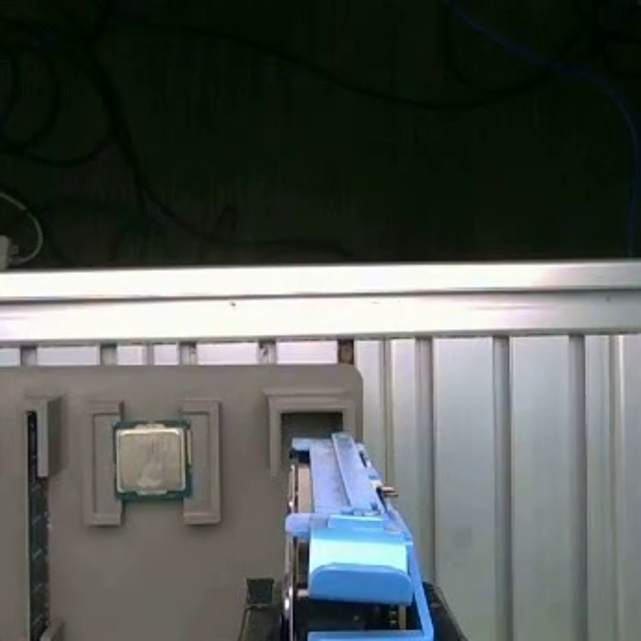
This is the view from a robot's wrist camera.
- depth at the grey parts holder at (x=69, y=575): 35.8 cm.
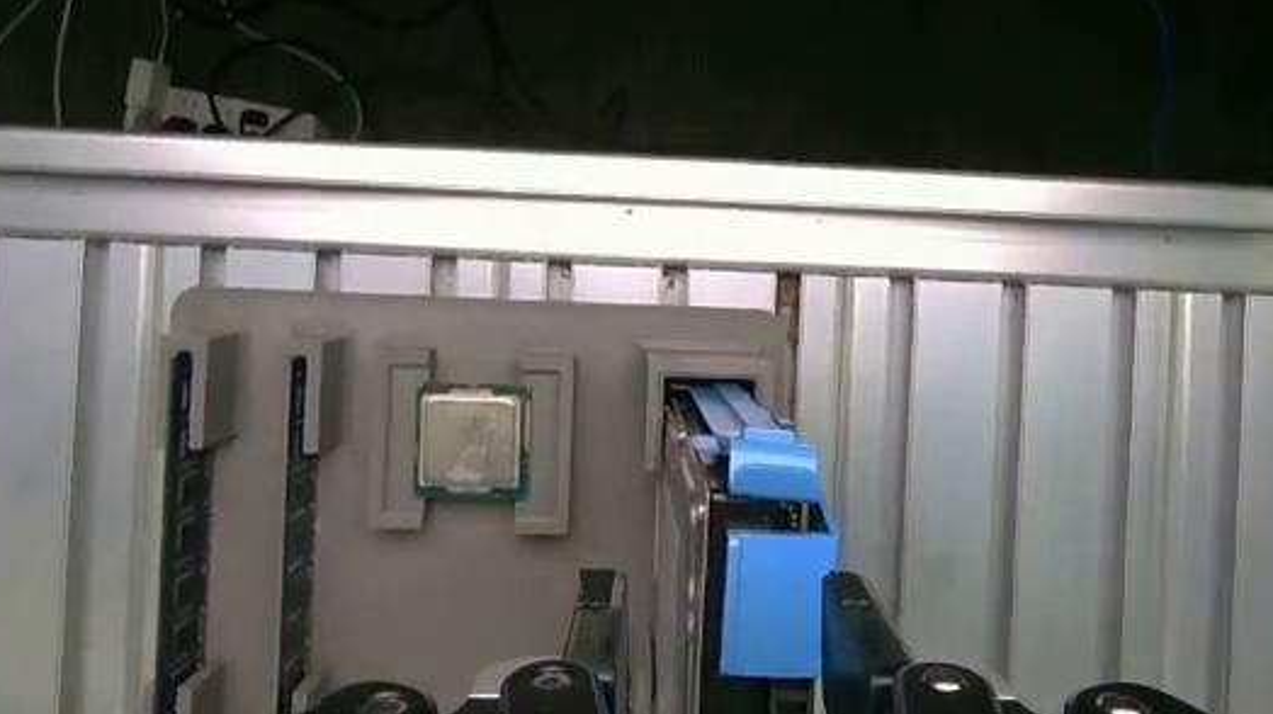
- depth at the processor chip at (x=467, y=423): 31.1 cm.
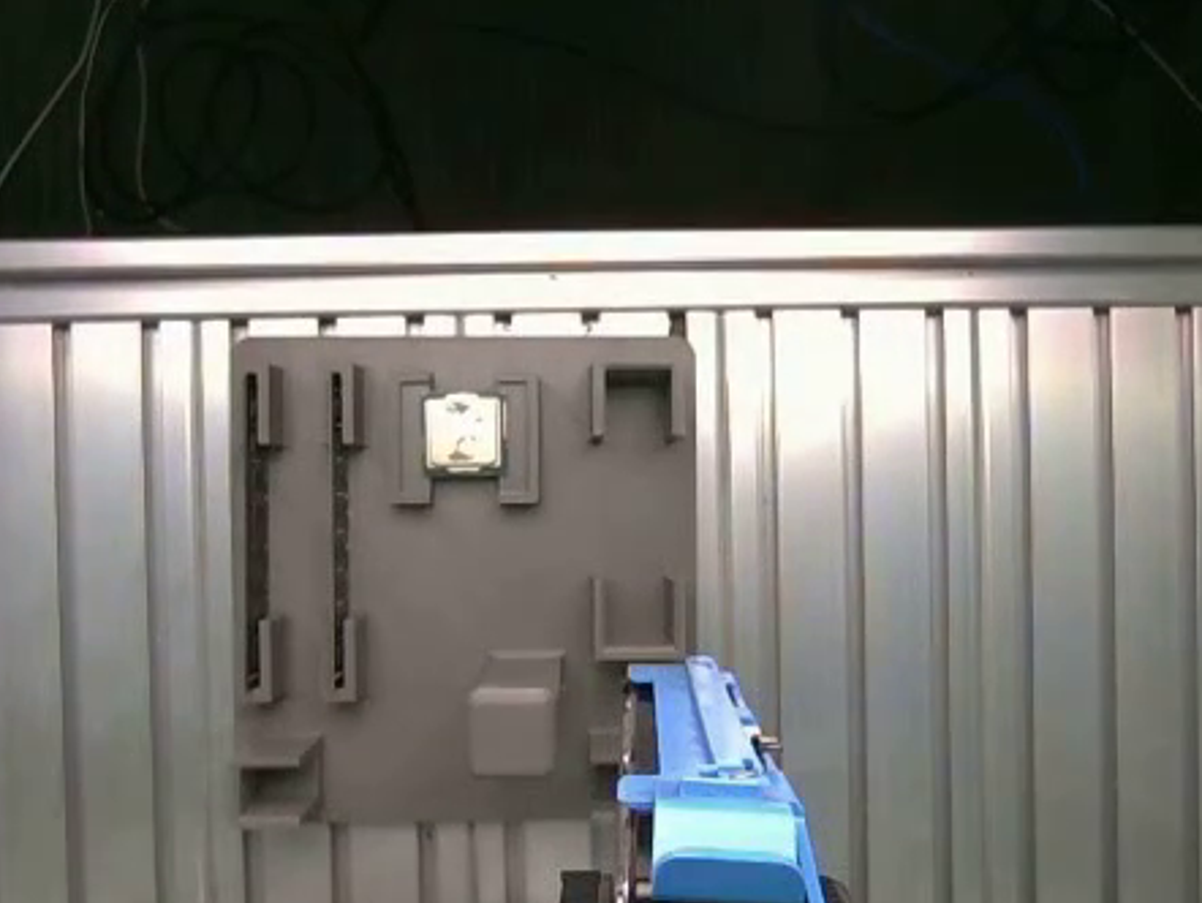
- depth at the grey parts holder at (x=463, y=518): 48.0 cm.
